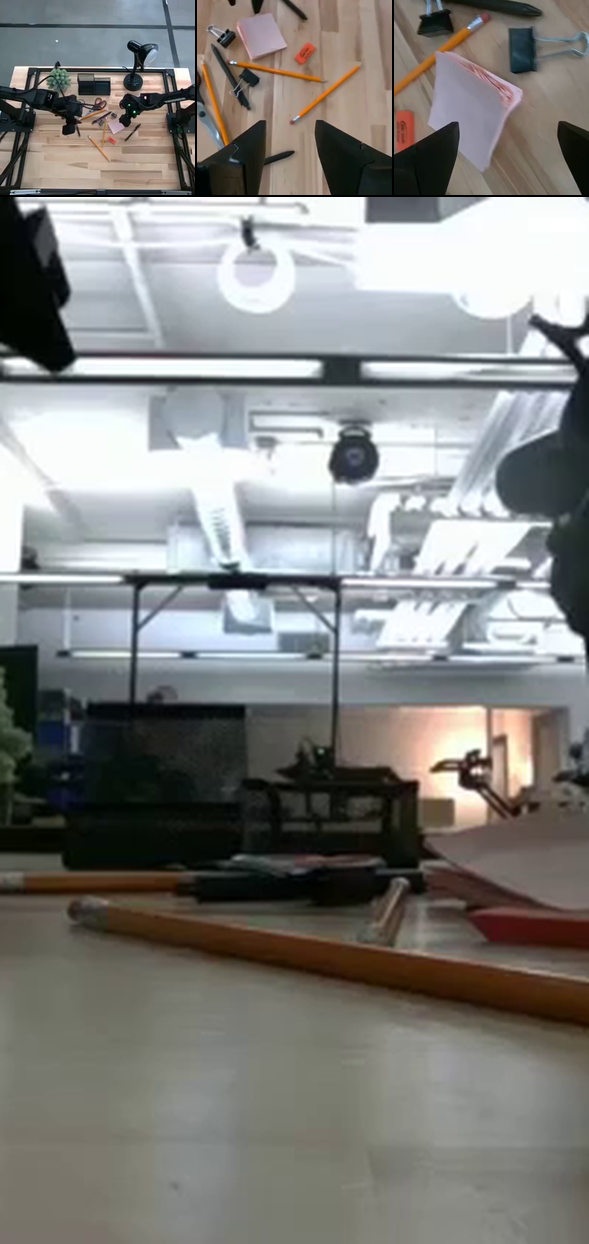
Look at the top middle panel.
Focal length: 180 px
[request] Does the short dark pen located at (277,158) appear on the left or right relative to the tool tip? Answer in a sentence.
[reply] From the hand's current position, the short dark pen located at (277,158) is to the left.
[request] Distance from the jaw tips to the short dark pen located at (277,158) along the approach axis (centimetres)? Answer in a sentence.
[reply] Along where the gripper points, the separation between its tips and the short dark pen located at (277,158) is 14.6 cm.
